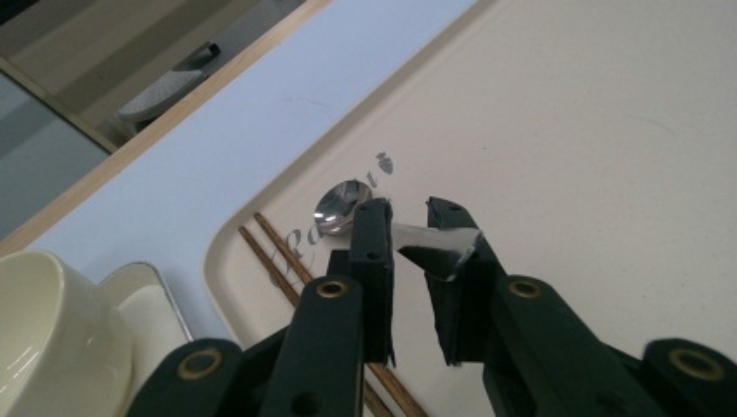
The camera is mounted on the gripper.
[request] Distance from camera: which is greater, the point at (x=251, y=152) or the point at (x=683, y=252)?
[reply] point at (x=251, y=152)
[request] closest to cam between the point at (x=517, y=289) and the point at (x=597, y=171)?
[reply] point at (x=517, y=289)
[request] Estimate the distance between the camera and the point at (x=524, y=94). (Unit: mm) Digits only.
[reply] 223
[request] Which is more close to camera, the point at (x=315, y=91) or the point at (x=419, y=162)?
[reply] point at (x=419, y=162)
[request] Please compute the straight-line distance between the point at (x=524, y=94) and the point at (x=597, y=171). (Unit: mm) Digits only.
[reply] 69
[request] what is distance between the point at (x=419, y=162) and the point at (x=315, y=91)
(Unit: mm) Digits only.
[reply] 133
